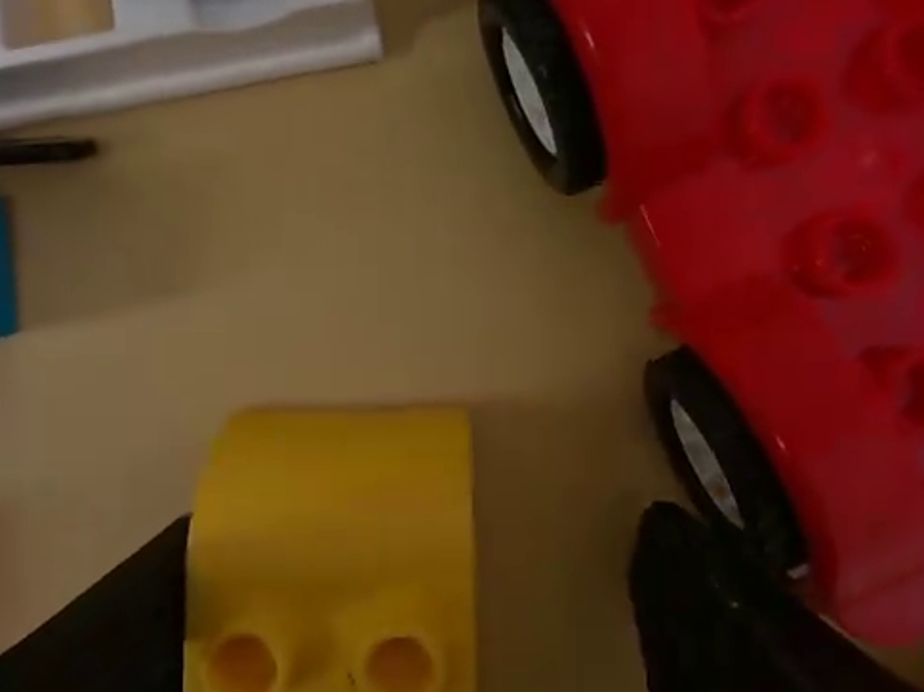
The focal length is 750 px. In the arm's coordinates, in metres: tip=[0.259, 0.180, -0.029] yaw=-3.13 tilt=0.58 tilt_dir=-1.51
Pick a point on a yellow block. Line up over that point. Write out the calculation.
Yellow block: at (336, 582)
Going straight down, the gripper lands at: (427, 551)
Error right in the picture ≈ -0.010 m
Error up in the picture ≈ 0.000 m
Picture right, in the arm's axes = (cos(yaw), sin(yaw)) = (cos(-3.13), sin(-3.13)) = (-1.000, -0.012)
Picture up, in the arm's axes = (-sin(yaw), cos(yaw)) = (0.012, -1.000)
Move = error right * picture right + error up * picture up = -0.010 * (-1.000, -0.012) + 0.000 * (0.012, -1.000) = (0.010, 0.000) m
New position = tip + move = (0.259, 0.180) + (0.010, 0.000) = (0.269, 0.180) m
Distance to move = sqrt(0.010^2 + 0.000^2) = 0.010 m
Lined up before moving (within 0.02 m)? 0.010 < 0.02, so yes
